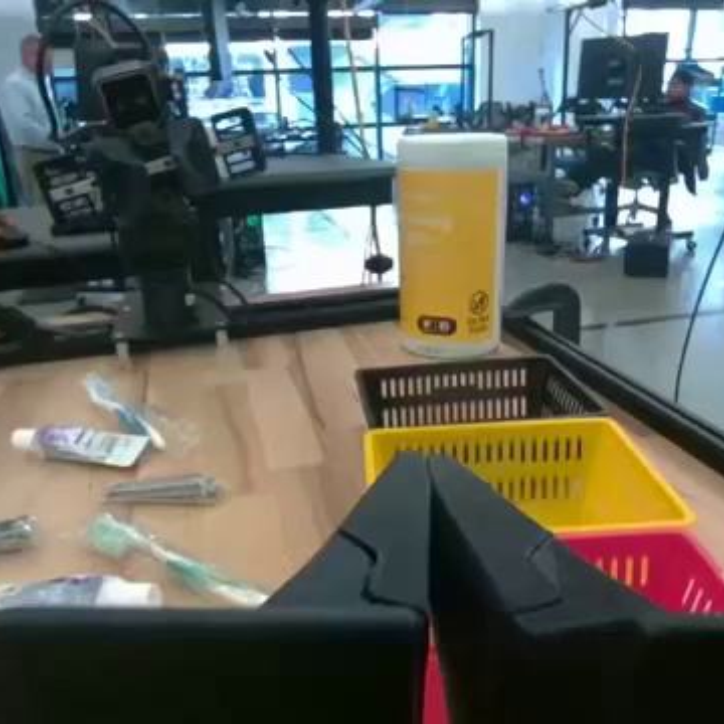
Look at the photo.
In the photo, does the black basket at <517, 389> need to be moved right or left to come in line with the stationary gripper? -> left
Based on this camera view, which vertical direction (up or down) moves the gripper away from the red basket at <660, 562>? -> up
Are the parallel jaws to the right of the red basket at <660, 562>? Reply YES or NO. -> NO
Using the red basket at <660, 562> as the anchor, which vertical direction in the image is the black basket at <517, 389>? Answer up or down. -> up
